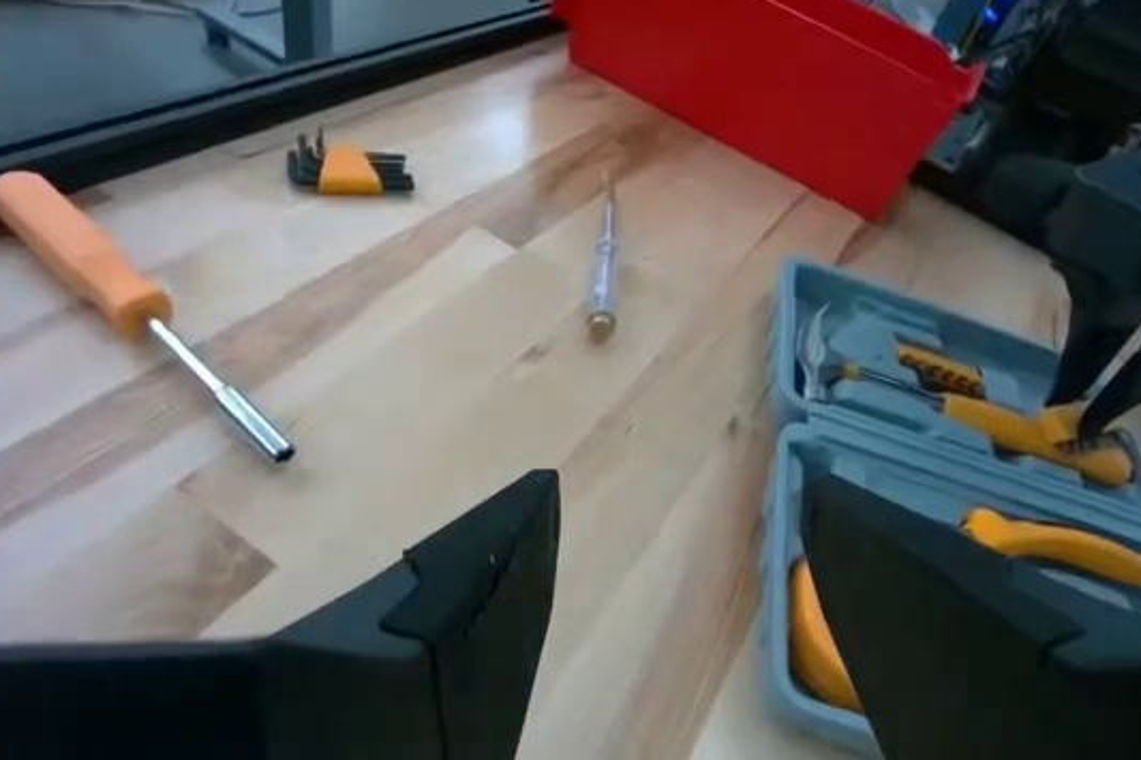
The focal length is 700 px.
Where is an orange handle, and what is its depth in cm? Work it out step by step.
Location: (61, 234)
Endpoints: (56, 275), (102, 229)
Size in pixels = sqrt((102 - 56)**2 + (275 - 229)**2) = 65 px
Real size ~ 2.3 cm
Depth = focal length * real size / size in pixels = 700 * 2.3 / 65 = 24.8 cm
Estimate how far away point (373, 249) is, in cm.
33.1
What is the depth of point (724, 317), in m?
0.372
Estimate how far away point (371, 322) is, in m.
0.299
